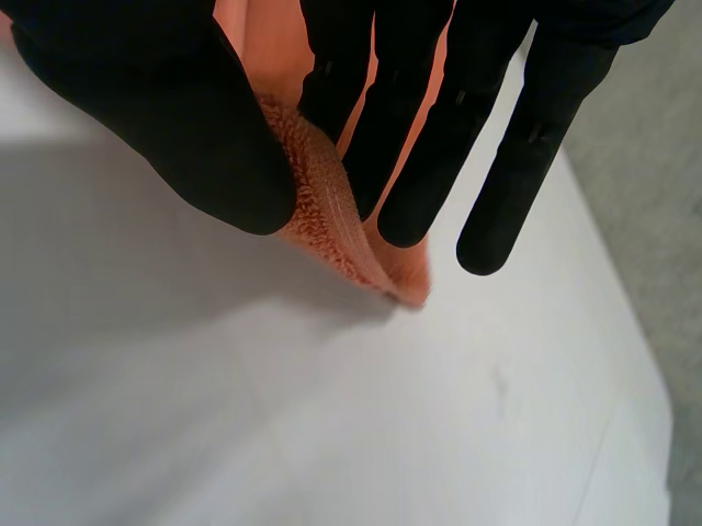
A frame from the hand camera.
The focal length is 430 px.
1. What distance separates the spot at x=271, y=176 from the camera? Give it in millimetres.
80 mm, roughly.
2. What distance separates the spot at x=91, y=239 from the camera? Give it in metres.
The spot at x=91, y=239 sits about 0.133 m away.
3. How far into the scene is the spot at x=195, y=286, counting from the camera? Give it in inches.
The spot at x=195, y=286 sits about 5.9 in away.
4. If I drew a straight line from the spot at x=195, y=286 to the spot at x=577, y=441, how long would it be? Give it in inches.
Looks like 12.3 in.
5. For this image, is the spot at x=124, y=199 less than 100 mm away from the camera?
no
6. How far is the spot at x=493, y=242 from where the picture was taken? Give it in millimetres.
It's 117 mm away.
